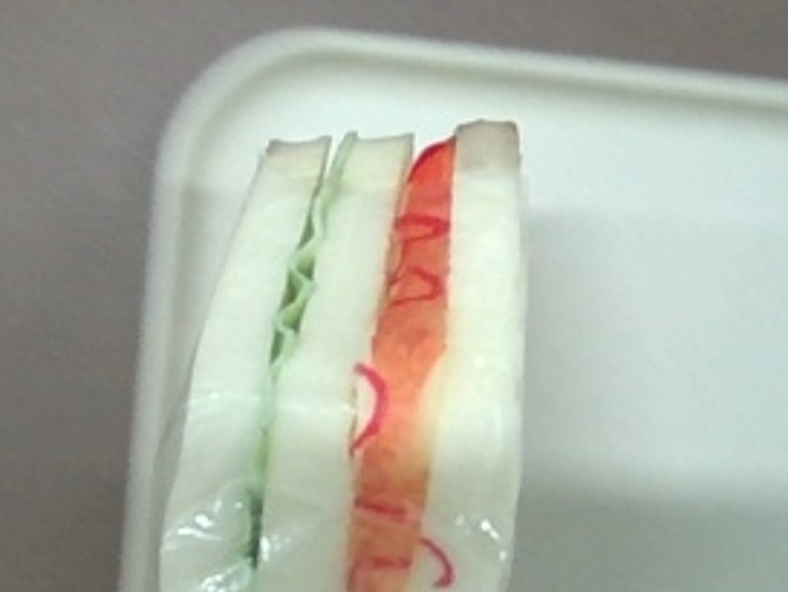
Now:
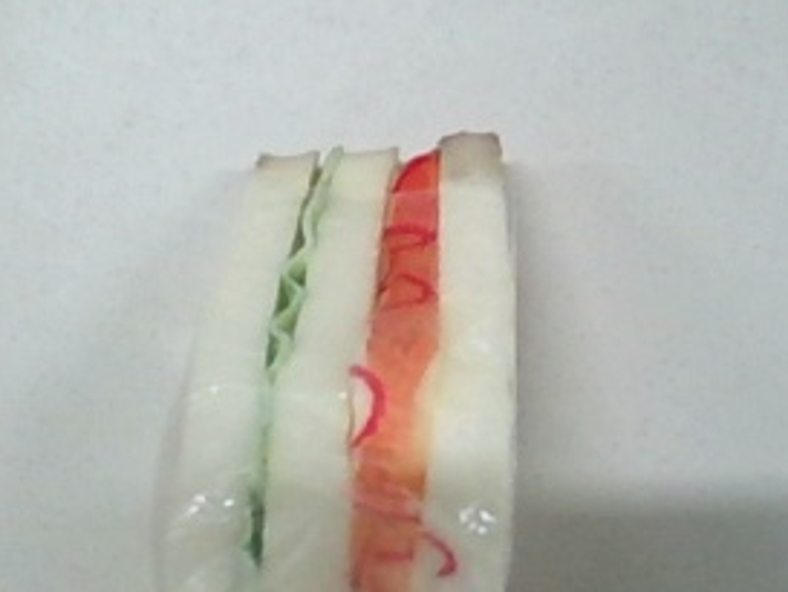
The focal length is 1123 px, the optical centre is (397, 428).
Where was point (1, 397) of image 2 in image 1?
hidden
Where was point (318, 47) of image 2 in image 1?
[556, 223]
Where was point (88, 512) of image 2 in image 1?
out of view
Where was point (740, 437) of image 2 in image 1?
out of view
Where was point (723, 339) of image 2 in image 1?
out of view
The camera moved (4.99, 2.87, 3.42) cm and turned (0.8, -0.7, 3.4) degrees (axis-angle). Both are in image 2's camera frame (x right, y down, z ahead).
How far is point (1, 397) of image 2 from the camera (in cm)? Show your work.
In image 1: hidden, so can't triangulate
Depth ≈ 21.9 cm
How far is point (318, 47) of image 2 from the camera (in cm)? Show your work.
In image 1: (556, 223)
Lens distortion: small
Corrected for the turn = (556, 223) rotated by (-0.8, 0.7, -3.4) degrees = (558, 229)
Parallax in x = 558 - 318 = 240 px
Pixels from centre = 558 - 397 = 161 px
Depth = (focal length × move right - pixels from centre × move ahead) / parallax = (1123 × 4.99 - 161 × 3.42) / 240 = (5603.77 - 550.62) / 240 = 5053.15 / 240 = 21.1 cm
